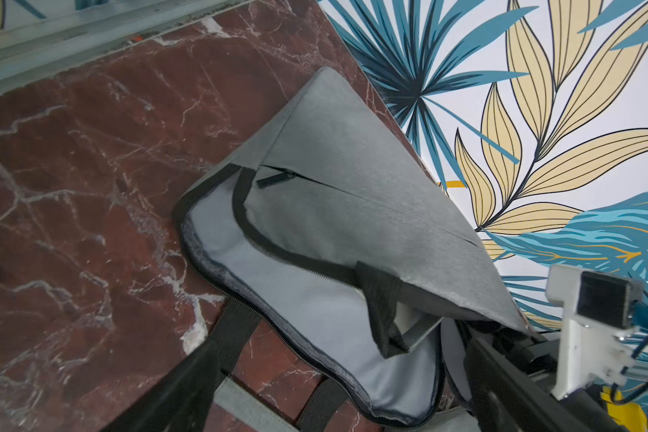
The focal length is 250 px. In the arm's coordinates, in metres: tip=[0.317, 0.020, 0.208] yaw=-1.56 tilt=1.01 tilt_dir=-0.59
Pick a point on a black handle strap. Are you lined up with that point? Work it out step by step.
Black handle strap: at (328, 396)
Going straight down, the gripper lands at: (202, 315)
Error right in the image ≈ 0.145 m
Error up in the image ≈ -0.091 m
Image right, in the arm's axes = (cos(yaw), sin(yaw)) = (cos(-1.56), sin(-1.56)) = (0.011, -1.000)
Image up, in the arm's axes = (-sin(yaw), cos(yaw)) = (1.000, 0.011)
Move = error right × image right + error up × image up = 0.145 × (0.011, -1.000) + (-0.091) × (1.000, 0.011) = (-0.089, -0.146) m
New position = tip + move = (0.317, 0.020) + (-0.089, -0.146) = (0.228, -0.126) m
Distance to move = √((-0.089)² + (-0.146)²) = 0.171 m
Lined up (within 0.02 m)? 0.171 ≥ 0.02, so no
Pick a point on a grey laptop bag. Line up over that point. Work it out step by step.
Grey laptop bag: at (321, 167)
Going straight down, the gripper lands at: (202, 315)
Error right in the image ≈ 0.062 m
Error up in the image ≈ 0.126 m
Image right, in the arm's axes = (cos(yaw), sin(yaw)) = (cos(-1.56), sin(-1.56)) = (0.011, -1.000)
Image up, in the arm's axes = (-sin(yaw), cos(yaw)) = (1.000, 0.011)
Move = error right × image right + error up × image up = 0.062 × (0.011, -1.000) + 0.126 × (1.000, 0.011) = (0.127, -0.061) m
New position = tip + move = (0.317, 0.020) + (0.127, -0.061) = (0.444, -0.041) m
Distance to move = √(0.127² + (-0.061)²) = 0.141 m
Already lined up (within 0.02 m)? 0.141 ≥ 0.02, so no
